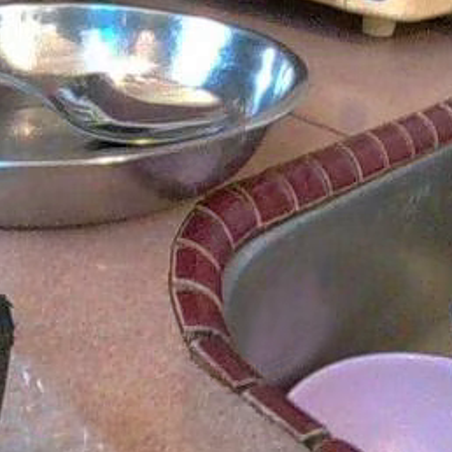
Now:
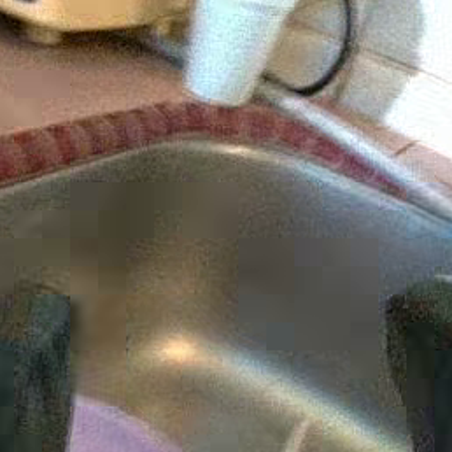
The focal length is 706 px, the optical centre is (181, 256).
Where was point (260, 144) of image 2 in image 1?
out of view
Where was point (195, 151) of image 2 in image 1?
out of view
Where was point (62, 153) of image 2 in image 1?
[438, 133]
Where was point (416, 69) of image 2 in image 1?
out of view
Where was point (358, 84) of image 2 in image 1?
out of view
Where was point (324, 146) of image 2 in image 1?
out of view
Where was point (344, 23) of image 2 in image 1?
out of view
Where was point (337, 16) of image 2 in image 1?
out of view
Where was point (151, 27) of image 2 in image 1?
out of view
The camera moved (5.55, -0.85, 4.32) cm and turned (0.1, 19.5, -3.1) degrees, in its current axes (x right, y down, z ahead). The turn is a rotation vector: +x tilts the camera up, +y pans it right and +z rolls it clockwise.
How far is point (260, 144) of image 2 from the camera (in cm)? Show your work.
In image 1: out of view, so can't triangulate
Estimated depth: about 36.6 cm
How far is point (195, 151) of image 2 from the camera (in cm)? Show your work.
In image 1: out of view, so can't triangulate
Estimated depth: about 35.3 cm
